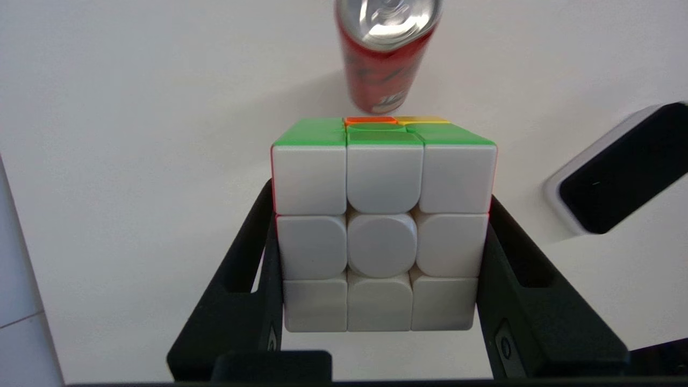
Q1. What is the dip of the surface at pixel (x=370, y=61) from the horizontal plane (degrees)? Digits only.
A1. 90

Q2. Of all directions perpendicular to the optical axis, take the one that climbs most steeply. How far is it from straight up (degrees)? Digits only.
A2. 86

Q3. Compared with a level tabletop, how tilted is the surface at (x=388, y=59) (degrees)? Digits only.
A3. 90

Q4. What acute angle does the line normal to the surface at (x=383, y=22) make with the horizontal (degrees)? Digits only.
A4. 87

